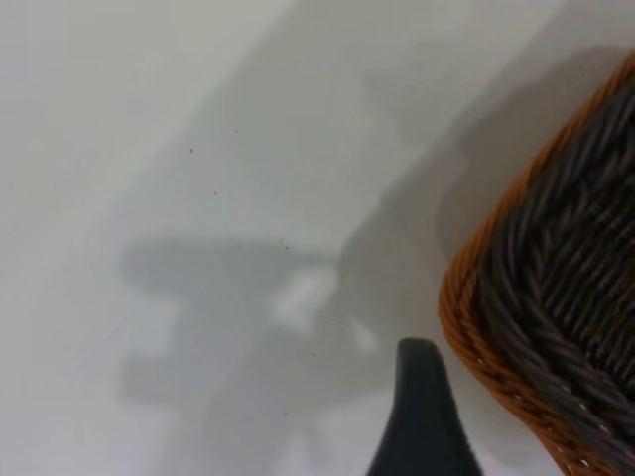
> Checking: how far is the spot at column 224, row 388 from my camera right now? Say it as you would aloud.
Thirty-six centimetres
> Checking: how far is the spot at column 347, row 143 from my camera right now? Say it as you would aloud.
Thirty-eight centimetres
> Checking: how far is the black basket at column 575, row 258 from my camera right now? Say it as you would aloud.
Thirty-four centimetres
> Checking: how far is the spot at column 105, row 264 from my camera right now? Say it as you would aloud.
Thirty-six centimetres
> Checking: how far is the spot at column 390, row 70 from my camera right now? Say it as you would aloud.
Thirty-eight centimetres
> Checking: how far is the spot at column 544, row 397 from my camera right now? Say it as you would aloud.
Twenty-eight centimetres
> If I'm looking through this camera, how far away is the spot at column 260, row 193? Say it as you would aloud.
Thirty-seven centimetres
